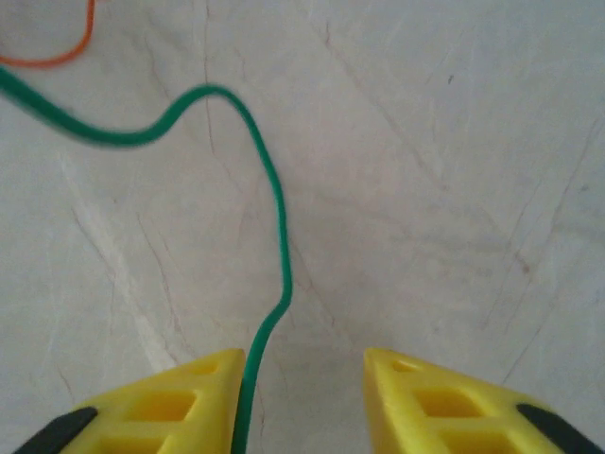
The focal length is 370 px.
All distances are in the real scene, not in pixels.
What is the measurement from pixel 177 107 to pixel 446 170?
0.088 meters

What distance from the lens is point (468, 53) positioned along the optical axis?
11.8 centimetres

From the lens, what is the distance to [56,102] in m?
0.120

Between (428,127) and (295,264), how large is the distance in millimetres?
61

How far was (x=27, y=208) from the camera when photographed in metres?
0.119

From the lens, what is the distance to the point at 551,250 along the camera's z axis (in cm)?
11.6

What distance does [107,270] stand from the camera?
0.118 meters

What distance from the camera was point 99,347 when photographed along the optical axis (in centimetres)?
11.7

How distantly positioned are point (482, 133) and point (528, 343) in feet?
0.221

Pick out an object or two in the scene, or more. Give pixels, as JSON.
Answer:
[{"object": "green cable", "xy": [284, 237]}]

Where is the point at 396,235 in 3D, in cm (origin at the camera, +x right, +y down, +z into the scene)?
(3.1, 0.2, 11.7)

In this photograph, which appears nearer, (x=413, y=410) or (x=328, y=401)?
(x=413, y=410)

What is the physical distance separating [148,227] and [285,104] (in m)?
0.059

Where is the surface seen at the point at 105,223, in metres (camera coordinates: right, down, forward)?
(-0.062, -0.001, 0.118)

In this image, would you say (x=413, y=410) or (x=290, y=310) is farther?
(x=290, y=310)

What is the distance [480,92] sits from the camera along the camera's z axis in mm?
118

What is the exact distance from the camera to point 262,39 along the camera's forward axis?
0.120 metres
